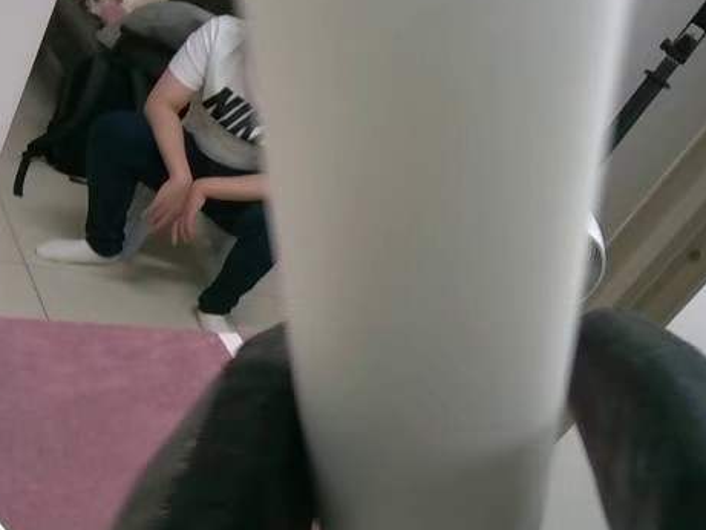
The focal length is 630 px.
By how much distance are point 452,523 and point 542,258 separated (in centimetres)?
3.4

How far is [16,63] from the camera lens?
30.9 cm

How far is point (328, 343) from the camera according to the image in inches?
2.57

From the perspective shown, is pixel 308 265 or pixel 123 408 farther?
pixel 123 408

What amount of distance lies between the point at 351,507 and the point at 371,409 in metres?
0.016

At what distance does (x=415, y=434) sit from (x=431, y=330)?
1.3cm

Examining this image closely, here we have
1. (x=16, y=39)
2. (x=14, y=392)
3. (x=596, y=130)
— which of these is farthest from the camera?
(x=14, y=392)

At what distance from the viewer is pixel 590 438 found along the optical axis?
0.071 meters

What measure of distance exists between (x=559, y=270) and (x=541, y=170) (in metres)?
0.011

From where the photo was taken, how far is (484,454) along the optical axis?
0.068 meters

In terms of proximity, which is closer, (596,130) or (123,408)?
(596,130)

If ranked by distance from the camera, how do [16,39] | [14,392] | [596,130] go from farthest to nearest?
[14,392] → [16,39] → [596,130]

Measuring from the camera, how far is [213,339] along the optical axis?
0.625 m

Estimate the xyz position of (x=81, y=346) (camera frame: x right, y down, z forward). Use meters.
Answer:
(-0.218, 0.067, 0.515)

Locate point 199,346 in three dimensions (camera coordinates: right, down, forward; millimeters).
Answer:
(-145, 80, 603)

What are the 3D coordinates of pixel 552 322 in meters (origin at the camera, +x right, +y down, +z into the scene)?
(0.021, 0.006, 0.065)

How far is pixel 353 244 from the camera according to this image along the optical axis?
2.37 inches

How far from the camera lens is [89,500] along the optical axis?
401mm

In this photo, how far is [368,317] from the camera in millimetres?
62

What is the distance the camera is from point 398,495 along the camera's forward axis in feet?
0.230

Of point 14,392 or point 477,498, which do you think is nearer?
point 477,498
